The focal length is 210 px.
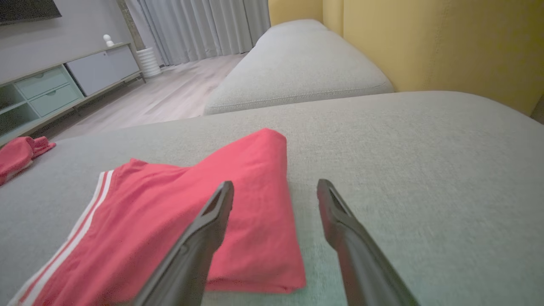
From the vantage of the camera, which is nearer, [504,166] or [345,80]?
[504,166]

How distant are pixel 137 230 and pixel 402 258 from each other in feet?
0.670

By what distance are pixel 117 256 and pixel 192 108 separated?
1689mm

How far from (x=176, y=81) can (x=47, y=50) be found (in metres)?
1.212

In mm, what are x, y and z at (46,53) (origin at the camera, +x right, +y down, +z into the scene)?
(-2216, -1142, 1915)

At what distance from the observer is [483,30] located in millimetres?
393

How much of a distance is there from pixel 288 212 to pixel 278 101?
0.467 metres

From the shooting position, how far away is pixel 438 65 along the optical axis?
45.9 cm

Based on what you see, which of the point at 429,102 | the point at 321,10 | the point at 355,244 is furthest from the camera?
the point at 321,10

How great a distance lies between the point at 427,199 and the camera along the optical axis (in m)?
0.186

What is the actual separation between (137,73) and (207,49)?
51.23 inches

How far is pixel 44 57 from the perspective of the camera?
1.889 metres

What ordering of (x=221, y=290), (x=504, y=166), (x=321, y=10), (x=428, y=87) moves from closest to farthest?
(x=221, y=290), (x=504, y=166), (x=428, y=87), (x=321, y=10)

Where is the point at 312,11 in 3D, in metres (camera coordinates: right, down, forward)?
(0.443, -1.758, 2.279)

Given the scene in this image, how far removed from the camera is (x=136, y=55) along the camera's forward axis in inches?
105.18

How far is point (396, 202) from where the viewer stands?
0.617 ft

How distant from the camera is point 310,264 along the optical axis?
16.1 cm

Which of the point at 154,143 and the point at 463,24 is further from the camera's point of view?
the point at 463,24

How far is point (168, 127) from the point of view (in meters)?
0.404

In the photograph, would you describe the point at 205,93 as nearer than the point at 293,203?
No

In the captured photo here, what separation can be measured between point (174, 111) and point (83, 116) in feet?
4.072

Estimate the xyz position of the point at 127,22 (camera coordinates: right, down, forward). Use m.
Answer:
(-1.966, -2.001, 2.742)

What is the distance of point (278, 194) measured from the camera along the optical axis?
163 mm
